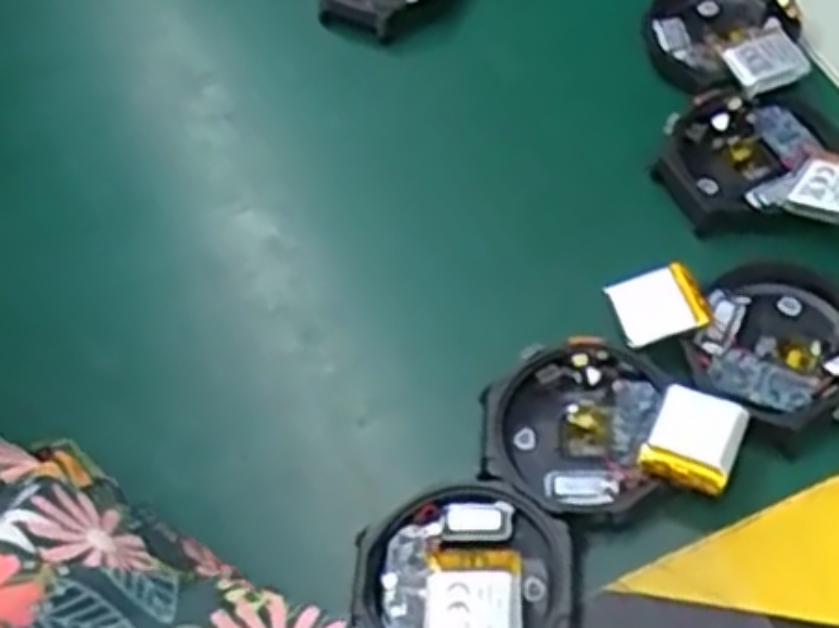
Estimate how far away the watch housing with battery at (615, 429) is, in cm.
29.3
